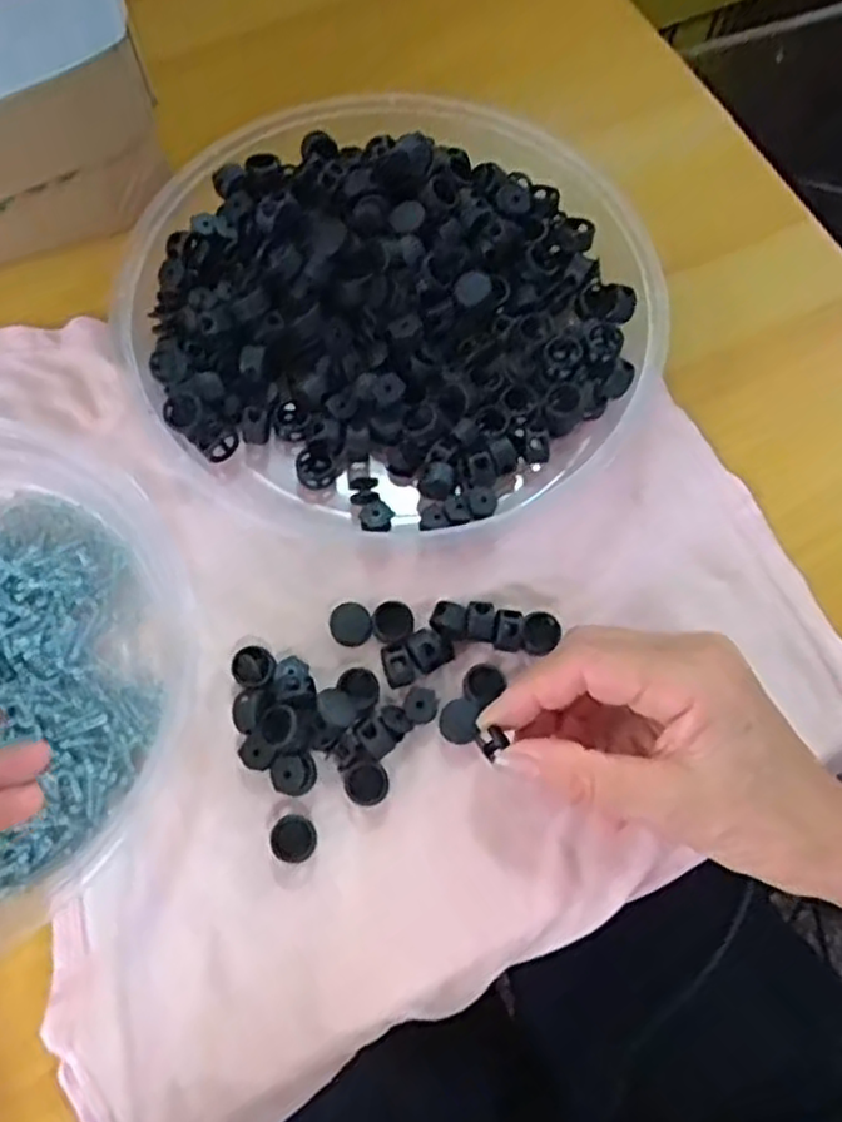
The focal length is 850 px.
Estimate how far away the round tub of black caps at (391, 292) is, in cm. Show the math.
Edges: (112, 316), (669, 316)
Physical span: about 25.2 cm
Apparent span = 669 - 112 = 557 px
Depth = focal length * physical span / apparent span = 850 * 25.2 / 557 = 38.5 cm
